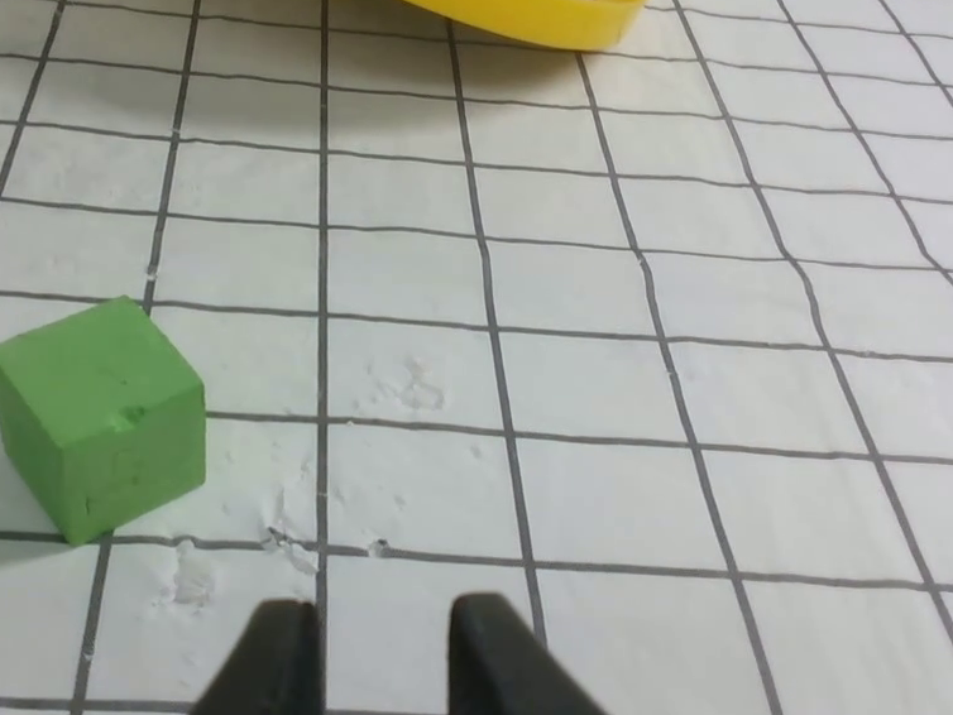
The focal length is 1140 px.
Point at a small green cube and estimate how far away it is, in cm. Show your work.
Location: (94, 382)
Edge pixels: (56, 322), (150, 510)
Apparent size = √((150 - 56)² + (510 - 322)²) = 210 px
Real size ≈ 4.6 cm
Depth = focal length · real size / apparent size = 1140 · 4.6 / 210 = 25.0 cm
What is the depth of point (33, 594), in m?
0.242
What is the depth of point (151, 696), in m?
0.228
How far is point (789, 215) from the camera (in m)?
0.371
